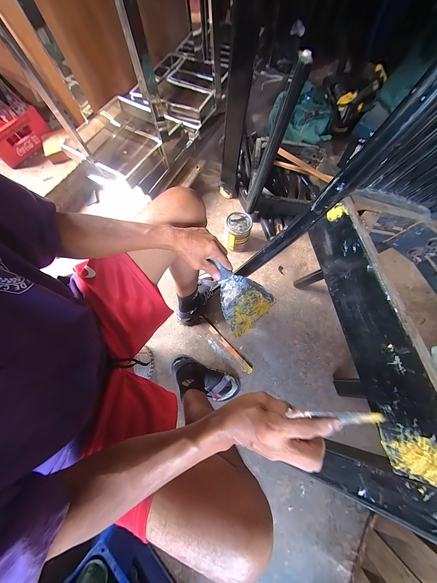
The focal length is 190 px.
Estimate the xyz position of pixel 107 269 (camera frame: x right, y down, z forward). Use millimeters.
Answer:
(-206, -41, 356)

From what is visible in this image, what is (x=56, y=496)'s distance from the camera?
0.193 meters

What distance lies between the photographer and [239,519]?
9.64 inches

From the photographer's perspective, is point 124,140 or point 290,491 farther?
point 124,140

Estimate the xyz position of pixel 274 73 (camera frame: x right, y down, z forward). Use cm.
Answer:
(33.8, -131.4, 115.3)

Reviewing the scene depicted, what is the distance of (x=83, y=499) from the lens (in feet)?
0.668

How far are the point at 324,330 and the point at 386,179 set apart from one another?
21.28 inches

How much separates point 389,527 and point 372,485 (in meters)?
0.583

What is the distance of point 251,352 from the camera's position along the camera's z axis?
697 millimetres

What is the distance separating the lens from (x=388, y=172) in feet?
0.939

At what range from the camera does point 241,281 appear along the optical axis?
40.4 centimetres

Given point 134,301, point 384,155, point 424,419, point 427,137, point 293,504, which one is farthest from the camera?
point 293,504

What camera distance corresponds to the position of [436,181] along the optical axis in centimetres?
33.1

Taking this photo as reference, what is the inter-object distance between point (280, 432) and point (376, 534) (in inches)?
26.25

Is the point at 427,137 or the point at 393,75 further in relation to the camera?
the point at 393,75

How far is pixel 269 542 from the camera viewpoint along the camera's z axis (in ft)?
0.801

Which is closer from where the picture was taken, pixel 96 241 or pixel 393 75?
pixel 96 241

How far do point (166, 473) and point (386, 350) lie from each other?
292mm

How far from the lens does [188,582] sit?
20.41 inches

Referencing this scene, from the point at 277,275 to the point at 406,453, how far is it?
646mm

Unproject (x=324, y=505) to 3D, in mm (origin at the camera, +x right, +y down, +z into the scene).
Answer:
(310, 626, 558)

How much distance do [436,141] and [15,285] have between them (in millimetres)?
555

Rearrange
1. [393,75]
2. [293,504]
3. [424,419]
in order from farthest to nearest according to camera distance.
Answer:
[393,75], [293,504], [424,419]
